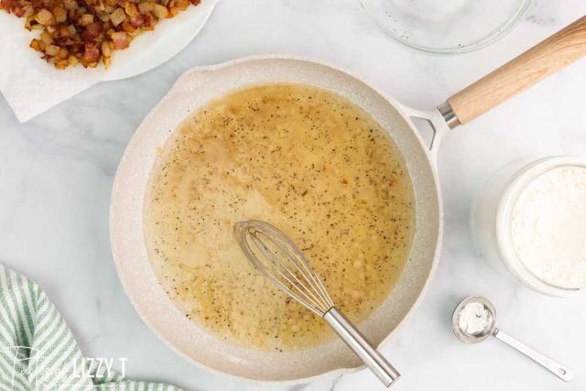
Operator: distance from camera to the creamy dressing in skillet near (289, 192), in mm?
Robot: ~848 mm
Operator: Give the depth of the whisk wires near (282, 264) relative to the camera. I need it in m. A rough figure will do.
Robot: ~0.84 m
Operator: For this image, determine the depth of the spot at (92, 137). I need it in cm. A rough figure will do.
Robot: ~86 cm
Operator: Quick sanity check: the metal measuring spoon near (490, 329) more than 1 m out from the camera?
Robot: no
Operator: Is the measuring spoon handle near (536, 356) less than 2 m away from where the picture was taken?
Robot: yes
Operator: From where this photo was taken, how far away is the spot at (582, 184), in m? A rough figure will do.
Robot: ~0.80 m
